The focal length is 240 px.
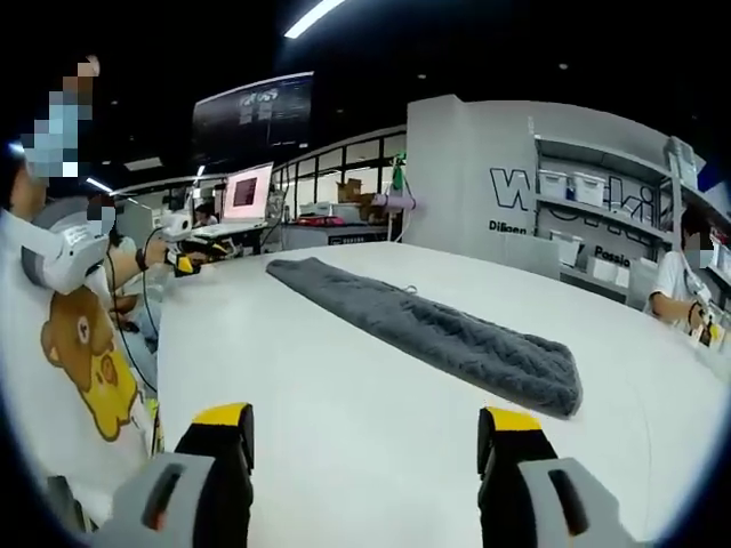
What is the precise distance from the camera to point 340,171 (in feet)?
15.448

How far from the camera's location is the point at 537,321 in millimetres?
418

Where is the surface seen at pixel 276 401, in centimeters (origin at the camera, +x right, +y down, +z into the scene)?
(-9.3, 11.0, 21.8)

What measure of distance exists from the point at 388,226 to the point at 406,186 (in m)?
0.531

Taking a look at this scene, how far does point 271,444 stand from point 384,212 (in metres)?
3.189

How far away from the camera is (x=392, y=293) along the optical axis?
482 millimetres

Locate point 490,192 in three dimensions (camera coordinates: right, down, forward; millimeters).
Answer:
(1406, -1162, 2304)

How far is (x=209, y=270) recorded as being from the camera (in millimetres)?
707

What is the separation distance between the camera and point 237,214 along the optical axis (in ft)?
2.959

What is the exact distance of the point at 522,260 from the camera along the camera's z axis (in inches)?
49.90

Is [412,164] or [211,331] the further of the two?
[412,164]

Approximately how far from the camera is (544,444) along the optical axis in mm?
63

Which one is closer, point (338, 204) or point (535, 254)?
point (535, 254)

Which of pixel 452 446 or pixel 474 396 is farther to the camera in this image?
pixel 474 396

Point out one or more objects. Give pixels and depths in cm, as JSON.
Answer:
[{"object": "towel", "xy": [433, 333], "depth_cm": 33.0}]

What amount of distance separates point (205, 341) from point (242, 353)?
8.0 cm

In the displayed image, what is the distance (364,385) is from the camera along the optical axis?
0.834 feet

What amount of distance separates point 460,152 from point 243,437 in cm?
310.3
